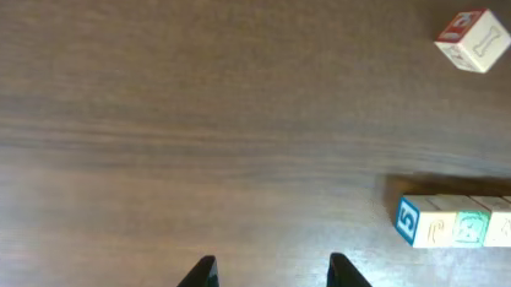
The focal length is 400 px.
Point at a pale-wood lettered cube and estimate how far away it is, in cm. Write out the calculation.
Position in the image: (424, 223)
Endpoints: (397, 217), (452, 227)
Size in pixels = sqrt((452 - 397)^2 + (227 - 217)^2) = 56 px
Real size ≈ 4.0 cm
Distance from the camera = focal length * real size / size in pixels = 400 * 4.0 / 56 = 28.6 cm
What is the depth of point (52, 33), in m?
0.239
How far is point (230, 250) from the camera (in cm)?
29.9
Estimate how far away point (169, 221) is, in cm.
28.4
